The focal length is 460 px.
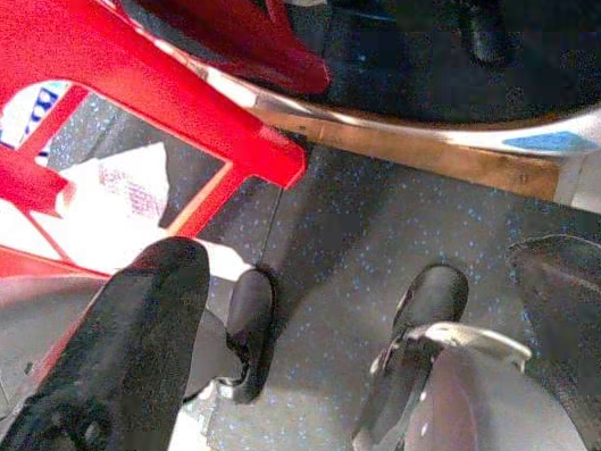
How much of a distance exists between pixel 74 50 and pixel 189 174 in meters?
0.41

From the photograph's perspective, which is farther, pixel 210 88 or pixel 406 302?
pixel 406 302

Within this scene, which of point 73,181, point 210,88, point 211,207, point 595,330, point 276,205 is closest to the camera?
point 595,330

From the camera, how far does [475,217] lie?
610 millimetres

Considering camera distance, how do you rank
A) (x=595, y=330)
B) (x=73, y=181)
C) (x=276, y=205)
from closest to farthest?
(x=595, y=330) < (x=276, y=205) < (x=73, y=181)

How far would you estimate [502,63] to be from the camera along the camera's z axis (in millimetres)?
519

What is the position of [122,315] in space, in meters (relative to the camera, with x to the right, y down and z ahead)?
(-0.026, 0.013, 0.065)

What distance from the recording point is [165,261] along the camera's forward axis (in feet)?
0.26

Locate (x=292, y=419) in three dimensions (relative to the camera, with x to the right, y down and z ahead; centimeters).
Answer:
(-1.2, 28.5, 67.2)

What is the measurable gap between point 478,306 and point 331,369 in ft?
0.72

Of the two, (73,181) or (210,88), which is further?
(73,181)

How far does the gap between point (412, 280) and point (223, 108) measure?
13.11 inches

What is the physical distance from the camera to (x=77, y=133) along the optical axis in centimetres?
84.6

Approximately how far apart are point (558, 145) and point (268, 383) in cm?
51.5

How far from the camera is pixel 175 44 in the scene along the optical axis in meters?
0.55

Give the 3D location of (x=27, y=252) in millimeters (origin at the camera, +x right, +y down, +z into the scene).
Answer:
(-280, 28, 461)

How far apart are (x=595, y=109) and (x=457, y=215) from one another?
0.23 meters

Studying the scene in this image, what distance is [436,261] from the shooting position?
0.62 metres

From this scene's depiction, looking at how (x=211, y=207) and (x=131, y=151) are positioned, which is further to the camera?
(x=131, y=151)

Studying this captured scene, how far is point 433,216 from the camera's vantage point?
0.62 meters

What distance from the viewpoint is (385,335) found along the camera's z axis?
24.78 inches

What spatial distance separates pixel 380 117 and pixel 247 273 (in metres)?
0.30

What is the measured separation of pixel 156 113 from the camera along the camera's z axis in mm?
454
